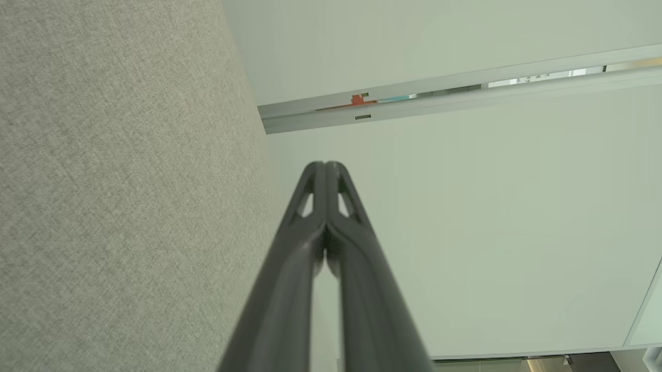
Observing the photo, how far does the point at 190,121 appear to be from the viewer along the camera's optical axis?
0.261m

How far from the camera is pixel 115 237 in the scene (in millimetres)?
184

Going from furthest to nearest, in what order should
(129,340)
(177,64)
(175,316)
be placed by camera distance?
(177,64)
(175,316)
(129,340)

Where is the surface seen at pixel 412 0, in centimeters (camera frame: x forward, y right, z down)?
(61.7, 15.1, -34.3)

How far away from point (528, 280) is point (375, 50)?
0.788m

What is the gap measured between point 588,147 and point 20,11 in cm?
94.7

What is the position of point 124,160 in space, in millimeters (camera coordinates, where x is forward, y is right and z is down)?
(192, -118, -15)

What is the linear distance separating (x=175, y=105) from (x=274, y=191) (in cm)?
22.6

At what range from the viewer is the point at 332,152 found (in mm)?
813

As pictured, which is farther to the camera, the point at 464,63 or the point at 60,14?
the point at 464,63

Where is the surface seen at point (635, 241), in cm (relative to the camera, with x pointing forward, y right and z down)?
(91.0, 77.5, 14.0)

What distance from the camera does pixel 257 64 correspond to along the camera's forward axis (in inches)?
27.45

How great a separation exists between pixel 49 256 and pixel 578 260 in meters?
1.139

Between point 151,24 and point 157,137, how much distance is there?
0.263ft

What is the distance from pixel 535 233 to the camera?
3.012 ft

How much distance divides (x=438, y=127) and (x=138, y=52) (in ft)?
2.178

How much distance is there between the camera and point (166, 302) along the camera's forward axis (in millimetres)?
221

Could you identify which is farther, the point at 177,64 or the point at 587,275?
the point at 587,275

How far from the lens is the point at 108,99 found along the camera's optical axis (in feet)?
0.597

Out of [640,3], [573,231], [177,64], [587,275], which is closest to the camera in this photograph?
[177,64]

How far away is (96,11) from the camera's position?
176 millimetres

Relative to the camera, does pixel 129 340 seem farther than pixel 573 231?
No

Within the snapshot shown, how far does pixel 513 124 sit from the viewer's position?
0.751m
